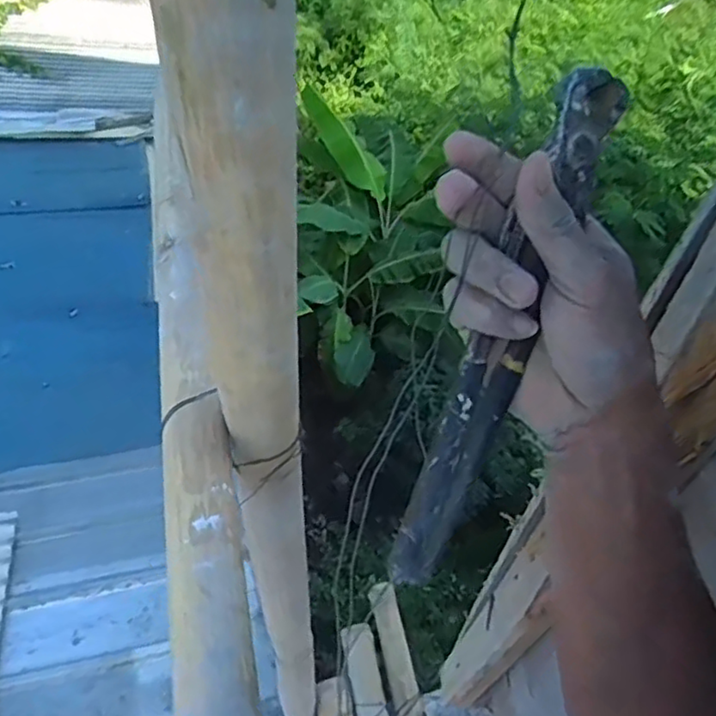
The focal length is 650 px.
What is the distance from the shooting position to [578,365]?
26.1 centimetres

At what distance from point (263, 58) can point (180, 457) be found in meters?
0.295

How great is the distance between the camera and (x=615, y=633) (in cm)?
29.9

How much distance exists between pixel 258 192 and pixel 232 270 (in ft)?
0.180

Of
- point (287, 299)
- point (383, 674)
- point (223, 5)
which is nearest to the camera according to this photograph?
point (223, 5)

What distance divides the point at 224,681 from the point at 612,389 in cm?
27.7

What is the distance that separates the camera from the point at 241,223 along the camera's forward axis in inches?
12.98

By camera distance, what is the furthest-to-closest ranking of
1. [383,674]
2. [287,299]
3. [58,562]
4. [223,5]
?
[58,562]
[383,674]
[287,299]
[223,5]

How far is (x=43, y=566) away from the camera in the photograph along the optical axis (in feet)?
7.555

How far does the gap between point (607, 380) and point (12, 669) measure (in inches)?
94.89

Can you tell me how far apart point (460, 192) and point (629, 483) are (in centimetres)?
14.7

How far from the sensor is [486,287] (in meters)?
0.256

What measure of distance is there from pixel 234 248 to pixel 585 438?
0.198 m

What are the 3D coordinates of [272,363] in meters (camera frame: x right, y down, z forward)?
(-0.055, 0.003, 0.418)

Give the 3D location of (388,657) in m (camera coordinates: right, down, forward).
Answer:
(0.061, 0.598, 1.293)

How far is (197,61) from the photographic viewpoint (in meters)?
0.263

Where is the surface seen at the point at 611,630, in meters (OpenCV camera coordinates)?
(0.117, 0.126, 0.299)

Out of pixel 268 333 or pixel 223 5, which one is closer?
pixel 223 5

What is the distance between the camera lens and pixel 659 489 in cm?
28.8

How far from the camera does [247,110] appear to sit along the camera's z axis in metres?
0.280

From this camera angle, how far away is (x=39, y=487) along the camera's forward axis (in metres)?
2.432

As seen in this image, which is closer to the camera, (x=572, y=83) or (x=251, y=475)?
(x=572, y=83)

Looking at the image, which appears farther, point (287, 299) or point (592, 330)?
point (287, 299)
